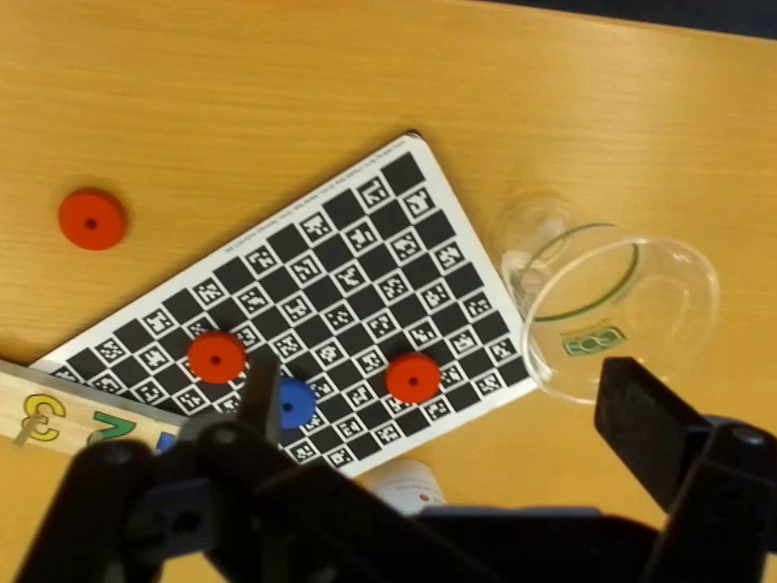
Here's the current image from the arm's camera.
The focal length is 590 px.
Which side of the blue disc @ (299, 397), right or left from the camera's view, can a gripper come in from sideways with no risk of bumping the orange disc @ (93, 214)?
right
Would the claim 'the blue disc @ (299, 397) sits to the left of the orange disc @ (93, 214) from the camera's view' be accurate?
no
